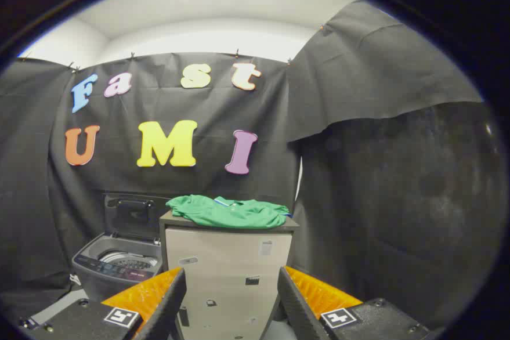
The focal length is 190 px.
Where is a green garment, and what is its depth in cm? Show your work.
Location: (223, 213)
Edges: (171, 208), (284, 217)
Size in pixels = √((284 − 171)² + (217 − 208)²) = 113 px
Physical size ≈ 34.0 cm
Distance from the camera = focal length × physical size / size in pixels = 190 × 34.0 / 113 = 57.2 cm
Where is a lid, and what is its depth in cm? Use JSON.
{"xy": [133, 210], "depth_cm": 75.3}
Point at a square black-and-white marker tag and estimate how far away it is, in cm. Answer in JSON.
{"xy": [337, 317], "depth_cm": 6.4}
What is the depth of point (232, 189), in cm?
111.5
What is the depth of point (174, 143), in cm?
100.2
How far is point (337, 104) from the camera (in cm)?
58.8
